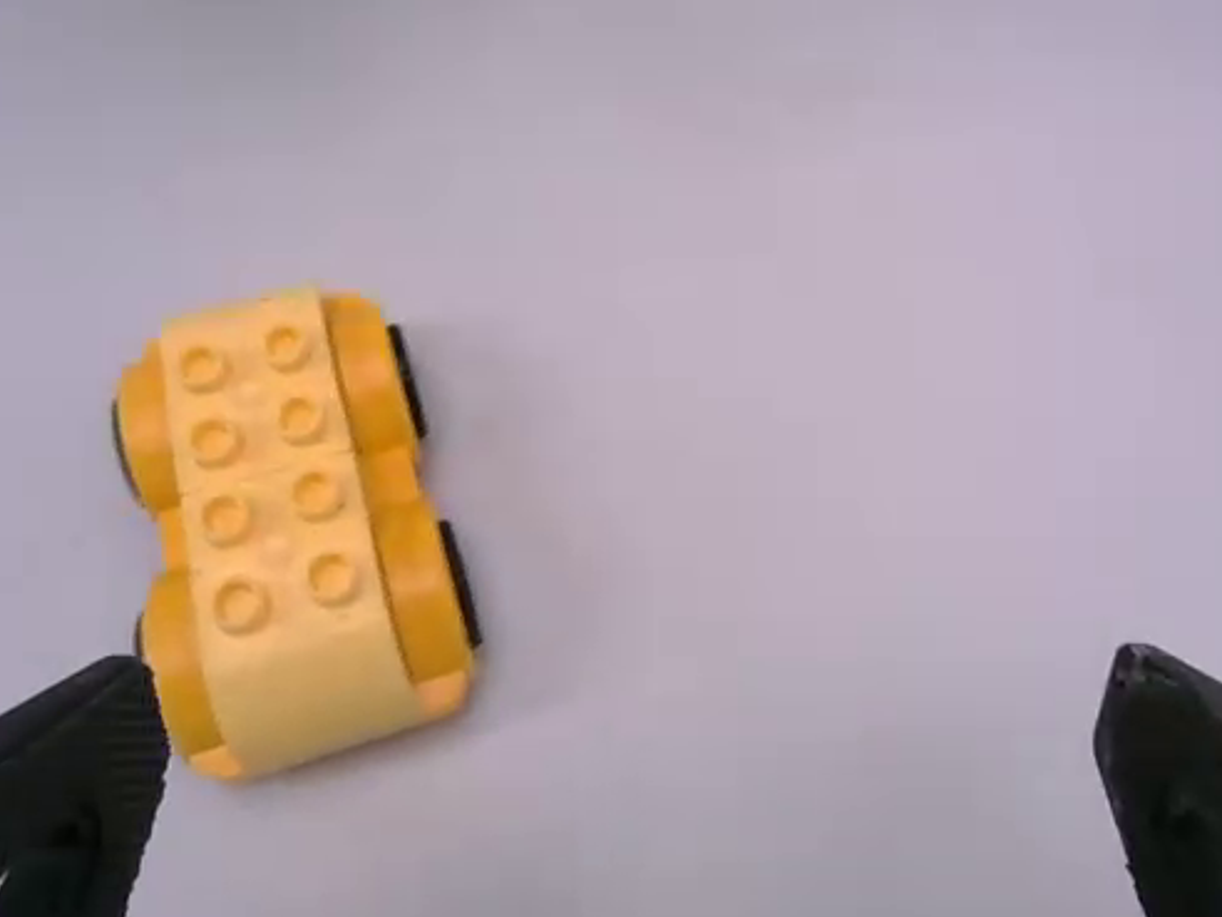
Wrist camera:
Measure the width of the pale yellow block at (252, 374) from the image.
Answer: My estimate is 3.1 cm.
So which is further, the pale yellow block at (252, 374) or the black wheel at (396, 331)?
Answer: The black wheel sits farther back.
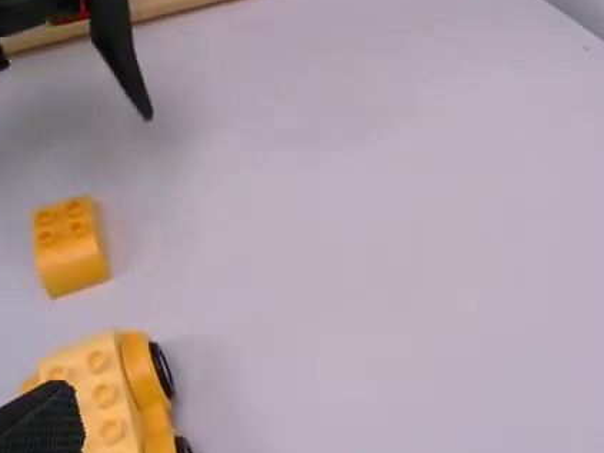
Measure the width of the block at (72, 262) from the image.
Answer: My estimate is 3.3 cm.
